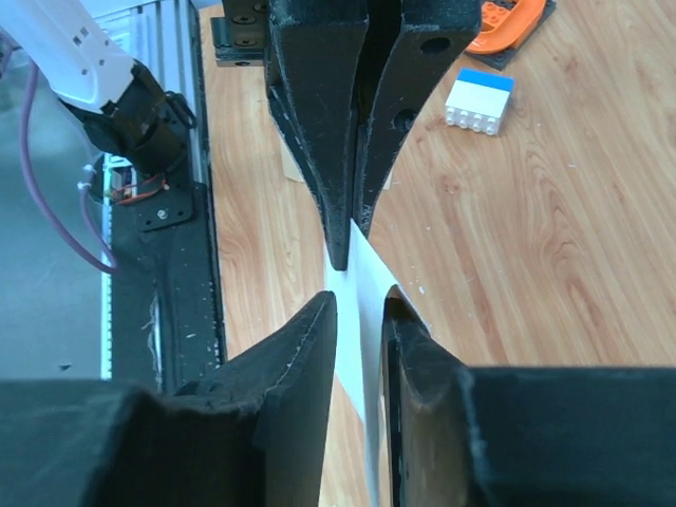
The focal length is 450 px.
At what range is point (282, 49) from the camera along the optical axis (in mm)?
107

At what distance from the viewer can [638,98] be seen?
0.494m

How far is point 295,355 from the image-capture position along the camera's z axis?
97 millimetres

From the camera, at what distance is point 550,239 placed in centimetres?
45.4

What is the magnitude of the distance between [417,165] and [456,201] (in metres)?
0.065

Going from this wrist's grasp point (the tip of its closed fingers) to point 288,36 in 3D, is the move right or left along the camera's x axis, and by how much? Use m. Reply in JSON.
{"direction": "left", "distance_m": 0.018}

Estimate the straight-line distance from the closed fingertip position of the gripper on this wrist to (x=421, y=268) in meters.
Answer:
0.333

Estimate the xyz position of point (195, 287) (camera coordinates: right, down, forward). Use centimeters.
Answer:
(-15.6, 3.8, 51.7)

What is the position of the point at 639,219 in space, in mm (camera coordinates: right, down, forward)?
(312, -36, 441)

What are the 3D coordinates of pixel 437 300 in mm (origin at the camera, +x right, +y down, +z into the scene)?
(102, 48, 455)

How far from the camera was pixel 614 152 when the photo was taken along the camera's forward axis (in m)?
0.475

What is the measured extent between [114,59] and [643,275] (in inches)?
21.63

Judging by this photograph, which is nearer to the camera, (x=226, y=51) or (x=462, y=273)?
(x=226, y=51)

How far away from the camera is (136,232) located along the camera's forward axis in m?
0.560

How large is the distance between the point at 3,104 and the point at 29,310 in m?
0.351

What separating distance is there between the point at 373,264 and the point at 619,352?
365 mm

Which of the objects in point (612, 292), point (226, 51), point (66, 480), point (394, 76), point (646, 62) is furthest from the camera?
point (646, 62)

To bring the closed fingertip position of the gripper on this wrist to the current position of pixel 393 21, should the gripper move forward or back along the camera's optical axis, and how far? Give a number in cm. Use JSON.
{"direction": "back", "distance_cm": 4.1}

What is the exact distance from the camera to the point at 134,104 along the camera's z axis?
472 mm

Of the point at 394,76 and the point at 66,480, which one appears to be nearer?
the point at 66,480

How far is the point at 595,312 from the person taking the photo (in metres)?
0.417

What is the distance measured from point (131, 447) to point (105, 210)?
61.1 centimetres

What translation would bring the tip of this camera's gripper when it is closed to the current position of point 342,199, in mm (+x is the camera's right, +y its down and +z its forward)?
(-5, -37, 14)

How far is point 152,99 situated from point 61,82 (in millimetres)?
84

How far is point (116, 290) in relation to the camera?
53.5 cm

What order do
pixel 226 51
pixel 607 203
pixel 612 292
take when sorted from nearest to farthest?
pixel 226 51 → pixel 612 292 → pixel 607 203

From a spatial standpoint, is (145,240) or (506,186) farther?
(145,240)
